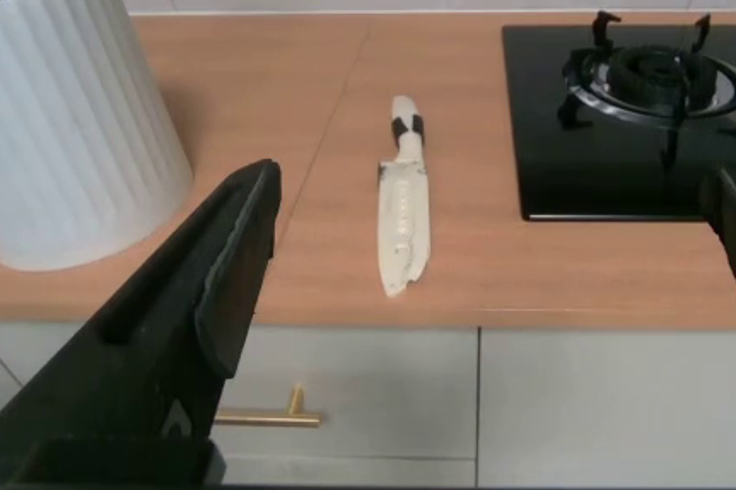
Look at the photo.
From this vantage point, how far off is the knife?
17.0 inches

Estimate how far from the lens the holder is.
14.0 inches

What's the knife's width?
1.6 inches

What's the straight distance from the knife over to the holder?
9.8 inches

